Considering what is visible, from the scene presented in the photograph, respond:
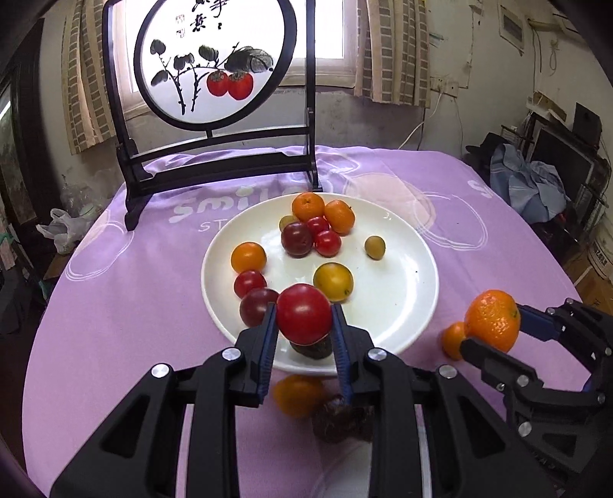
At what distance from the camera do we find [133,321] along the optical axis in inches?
8.31

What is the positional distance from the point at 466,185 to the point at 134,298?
2.040 ft

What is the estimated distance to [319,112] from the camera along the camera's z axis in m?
0.880

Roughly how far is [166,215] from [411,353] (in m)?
0.411

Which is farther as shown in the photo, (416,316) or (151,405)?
(416,316)

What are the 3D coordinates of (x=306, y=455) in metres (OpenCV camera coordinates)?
(0.002, 0.159, 0.134)

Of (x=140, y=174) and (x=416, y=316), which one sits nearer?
(x=416, y=316)

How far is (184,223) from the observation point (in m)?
0.331

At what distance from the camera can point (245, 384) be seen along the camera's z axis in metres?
0.068

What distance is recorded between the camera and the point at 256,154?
380 millimetres

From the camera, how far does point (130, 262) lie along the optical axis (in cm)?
27.1

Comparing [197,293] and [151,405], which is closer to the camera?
[151,405]

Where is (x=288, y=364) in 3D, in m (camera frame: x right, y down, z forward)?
(-0.011, 0.084, 0.162)

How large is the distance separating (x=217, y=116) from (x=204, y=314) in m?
0.293

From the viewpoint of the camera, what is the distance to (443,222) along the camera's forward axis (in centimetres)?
32.7

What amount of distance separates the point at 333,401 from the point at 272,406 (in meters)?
0.057

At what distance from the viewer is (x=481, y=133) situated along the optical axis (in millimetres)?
927
